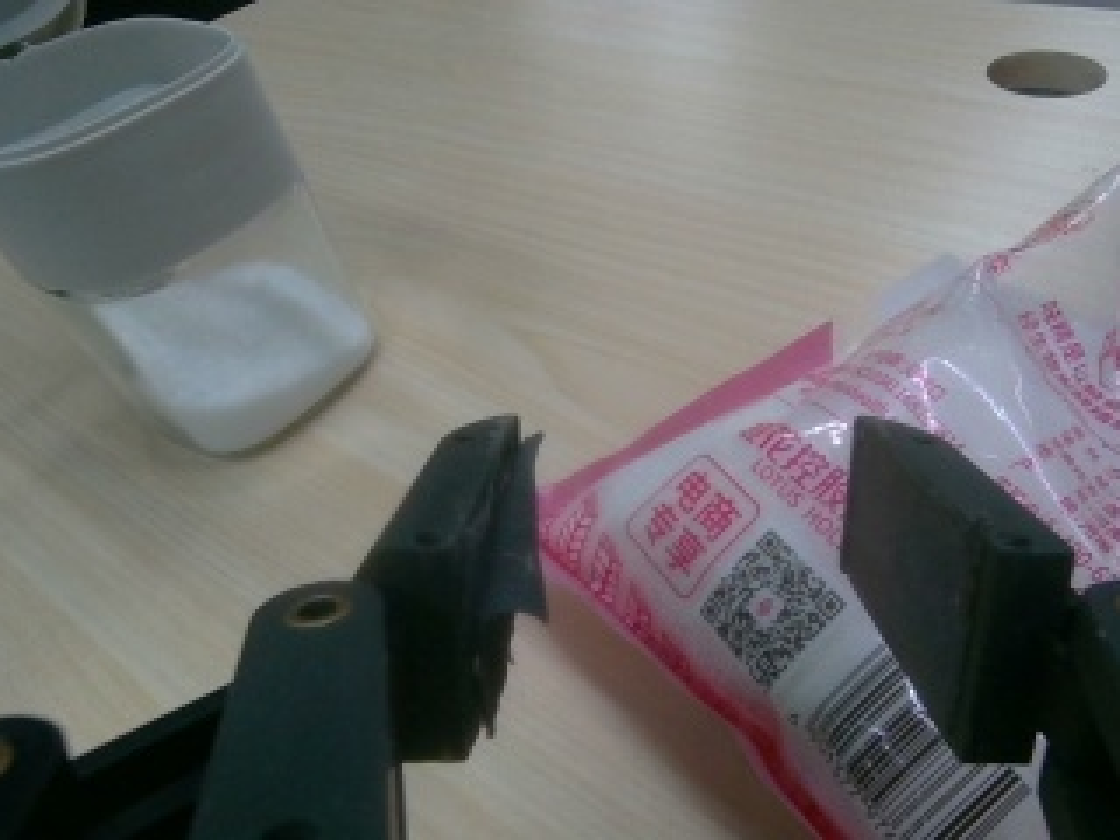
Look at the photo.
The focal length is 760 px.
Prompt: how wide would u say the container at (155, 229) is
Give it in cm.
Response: 7.2 cm.

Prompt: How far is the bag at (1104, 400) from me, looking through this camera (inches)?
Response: 5.7 in.

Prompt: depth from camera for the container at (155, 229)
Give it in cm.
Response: 18.6 cm.

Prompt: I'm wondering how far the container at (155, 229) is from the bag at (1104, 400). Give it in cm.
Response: 21.6 cm.

